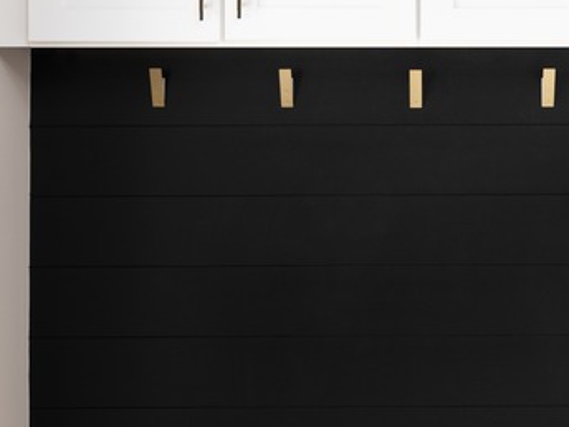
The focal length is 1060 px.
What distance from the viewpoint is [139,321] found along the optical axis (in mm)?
3127

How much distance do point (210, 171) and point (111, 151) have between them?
0.96ft

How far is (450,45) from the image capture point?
107 inches

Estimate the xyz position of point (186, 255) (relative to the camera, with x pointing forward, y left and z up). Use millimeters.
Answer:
(3104, 279, -121)

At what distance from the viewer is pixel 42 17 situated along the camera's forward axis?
281 centimetres

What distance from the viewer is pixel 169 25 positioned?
9.11 feet

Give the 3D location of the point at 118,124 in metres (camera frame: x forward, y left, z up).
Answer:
(3.13, 0.48, 0.26)

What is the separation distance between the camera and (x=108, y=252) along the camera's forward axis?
10.3 ft

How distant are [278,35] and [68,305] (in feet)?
3.34

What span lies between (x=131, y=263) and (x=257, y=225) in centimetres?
38

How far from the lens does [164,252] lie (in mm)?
3111

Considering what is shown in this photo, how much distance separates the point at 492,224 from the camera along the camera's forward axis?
3009 mm

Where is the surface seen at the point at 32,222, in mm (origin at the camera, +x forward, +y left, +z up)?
(3145, 718, -25)

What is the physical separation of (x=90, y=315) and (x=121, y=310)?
91 millimetres

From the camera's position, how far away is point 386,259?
3044 mm

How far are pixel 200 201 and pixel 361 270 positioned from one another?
50cm

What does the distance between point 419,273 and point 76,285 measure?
3.23 ft

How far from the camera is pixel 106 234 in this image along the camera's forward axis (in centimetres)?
313
